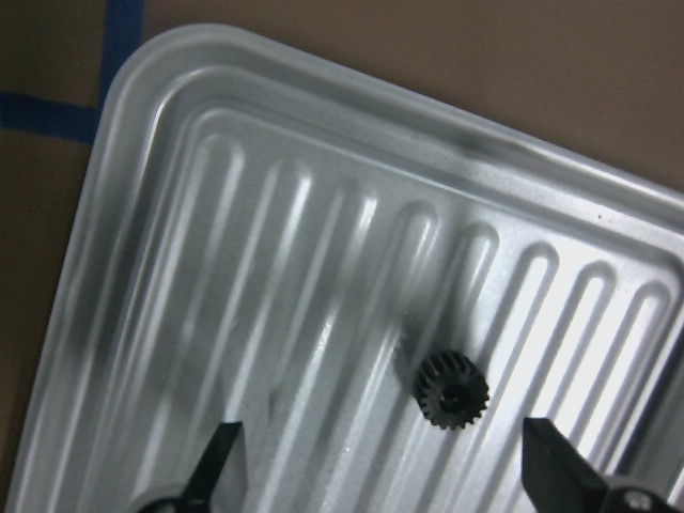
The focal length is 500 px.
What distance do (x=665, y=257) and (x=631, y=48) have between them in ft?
0.210

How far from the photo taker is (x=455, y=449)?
0.161m

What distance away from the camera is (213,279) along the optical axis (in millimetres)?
146

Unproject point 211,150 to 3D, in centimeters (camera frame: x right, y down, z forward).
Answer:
(-3.7, -3.0, 14.0)

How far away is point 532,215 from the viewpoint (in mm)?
149

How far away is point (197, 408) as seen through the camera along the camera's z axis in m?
0.153

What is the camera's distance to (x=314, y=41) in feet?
0.451

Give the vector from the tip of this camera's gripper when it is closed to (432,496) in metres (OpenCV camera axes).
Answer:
(0.017, 0.022, 0.004)

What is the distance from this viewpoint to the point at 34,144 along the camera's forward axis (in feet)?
0.451

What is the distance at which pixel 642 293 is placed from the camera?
15.6 cm

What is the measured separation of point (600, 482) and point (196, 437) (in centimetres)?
11.3

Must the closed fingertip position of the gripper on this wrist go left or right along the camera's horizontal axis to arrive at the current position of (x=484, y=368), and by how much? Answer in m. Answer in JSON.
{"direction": "right", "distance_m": 0.032}

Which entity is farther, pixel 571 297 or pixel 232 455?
pixel 571 297

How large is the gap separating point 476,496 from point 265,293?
0.098 metres

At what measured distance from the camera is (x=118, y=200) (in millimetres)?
135

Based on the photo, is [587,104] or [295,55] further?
[587,104]

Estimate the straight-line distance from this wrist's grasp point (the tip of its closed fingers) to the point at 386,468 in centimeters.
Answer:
1.1

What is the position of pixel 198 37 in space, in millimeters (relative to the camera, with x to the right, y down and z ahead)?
(-36, -54, 123)

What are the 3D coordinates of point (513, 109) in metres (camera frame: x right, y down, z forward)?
(0.049, -0.043, 0.144)

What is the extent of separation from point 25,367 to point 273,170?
9.6cm

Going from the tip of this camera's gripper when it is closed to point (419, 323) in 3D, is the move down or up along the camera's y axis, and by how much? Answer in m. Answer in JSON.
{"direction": "up", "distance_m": 0.037}

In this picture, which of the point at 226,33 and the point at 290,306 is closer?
the point at 226,33

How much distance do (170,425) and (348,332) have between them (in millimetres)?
62

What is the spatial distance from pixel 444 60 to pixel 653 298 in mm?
99

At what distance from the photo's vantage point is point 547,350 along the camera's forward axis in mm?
157
